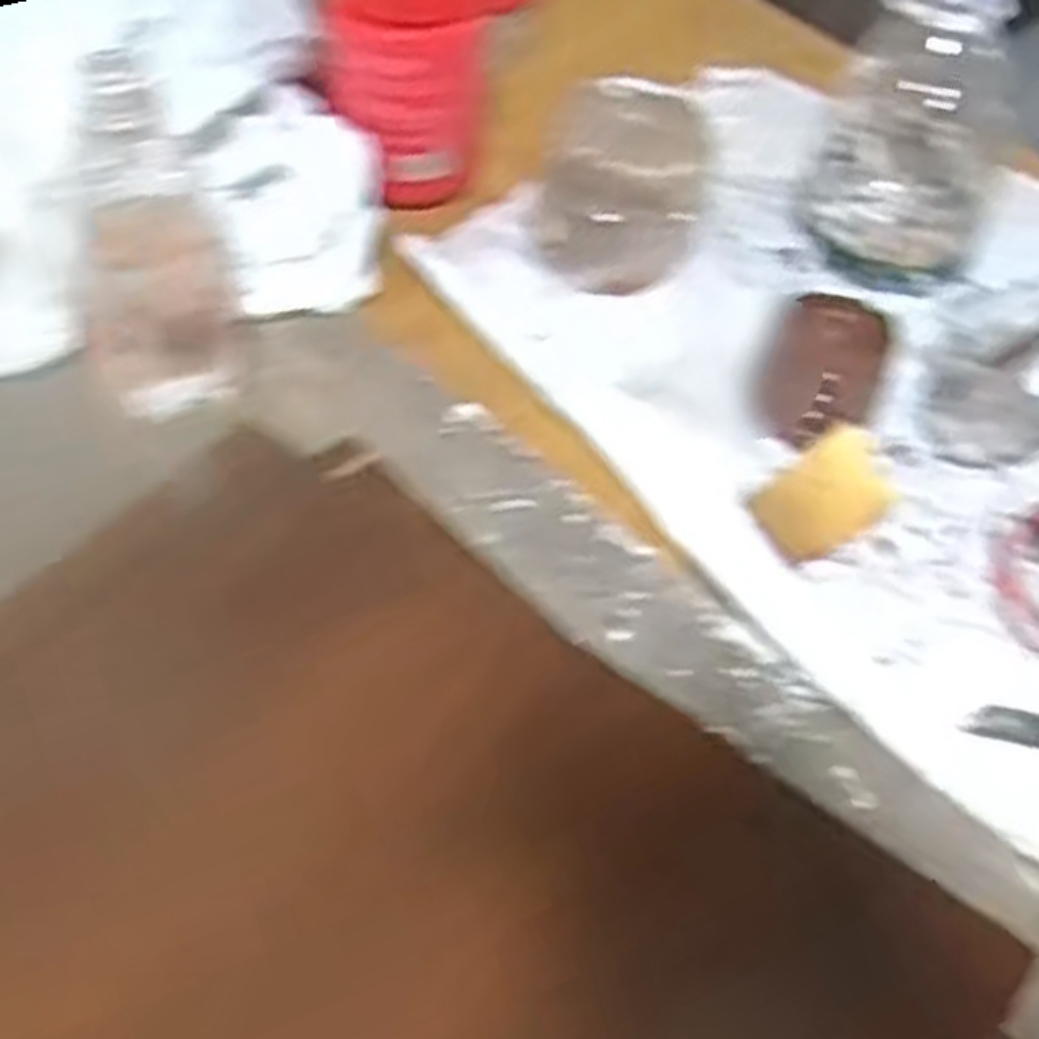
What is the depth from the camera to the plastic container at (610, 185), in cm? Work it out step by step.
Opposite edges: (621, 76), (621, 294)
Actual size across the line of sight ~ 11.6 cm
Apparent size = 294 - 76 = 218 px
Focal length ~ 1290 px
Distance from the camera = focal length * actual size / apparent size = 1290 * 11.6 / 218 = 68.6 cm
